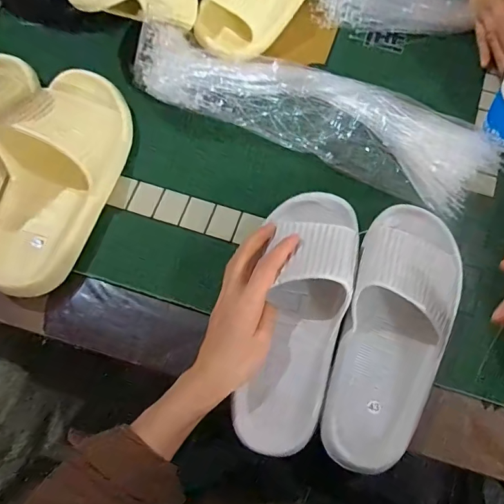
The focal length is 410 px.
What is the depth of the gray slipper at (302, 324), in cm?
39.5
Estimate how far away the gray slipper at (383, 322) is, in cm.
38.9
